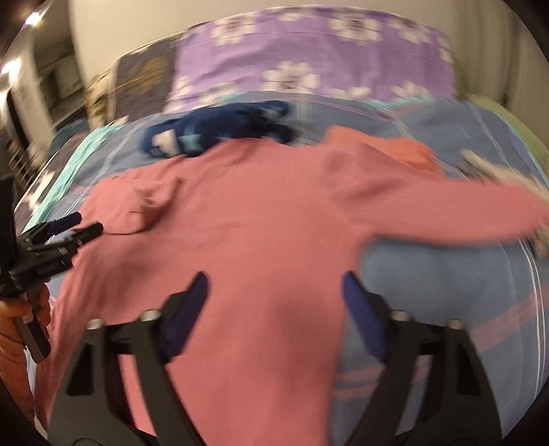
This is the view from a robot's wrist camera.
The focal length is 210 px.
Report the depth value at the blue striped bedcover at (446, 274). Write "N/A" for anything that's not in the picture.
14.9 centimeters
Give me the depth of the spot at pixel (317, 112).
52.2 centimeters
